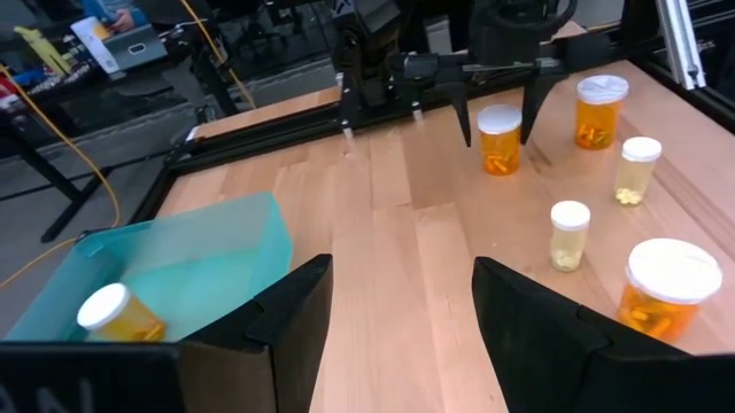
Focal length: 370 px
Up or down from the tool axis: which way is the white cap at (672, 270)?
Down.
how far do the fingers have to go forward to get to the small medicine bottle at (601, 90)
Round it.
About 0.30 m.
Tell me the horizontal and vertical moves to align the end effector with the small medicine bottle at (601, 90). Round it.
Right: 0.22 m and up: 0.04 m.
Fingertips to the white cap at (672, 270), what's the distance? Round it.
About 0.21 m.
